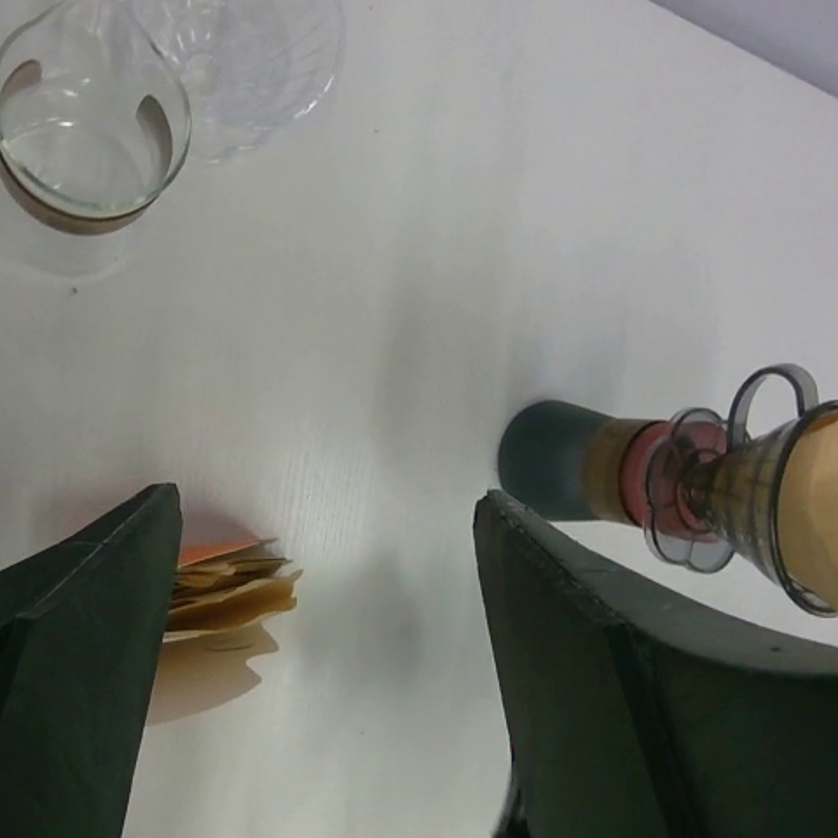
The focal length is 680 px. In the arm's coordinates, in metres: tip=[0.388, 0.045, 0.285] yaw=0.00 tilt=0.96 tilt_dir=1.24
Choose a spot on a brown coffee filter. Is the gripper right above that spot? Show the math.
Brown coffee filter: pixel (824, 487)
Going straight down, the gripper lands at: (133, 458)
Gap right in the image ≈ 0.263 m
Gap up in the image ≈ -0.009 m
Image right, in the arm's axes = (cos(yaw), sin(yaw)) = (cos(0.00), sin(0.00)) = (1.000, 0.000)
Image up, in the arm's axes = (-sin(yaw), cos(yaw)) = (0.000, 1.000)
Move = gap right · image right + gap up · image up = 0.263 · (1.000, 0.000) + (-0.009) · (0.000, 1.000) = (0.263, -0.009) m
Target = tip + move = (0.388, 0.045) + (0.263, -0.009) = (0.651, 0.036) m
Distance to move = √(0.263² + (-0.009)²) = 0.263 m
Lined up (within 0.02 m)? 0.263 ≥ 0.02, so no
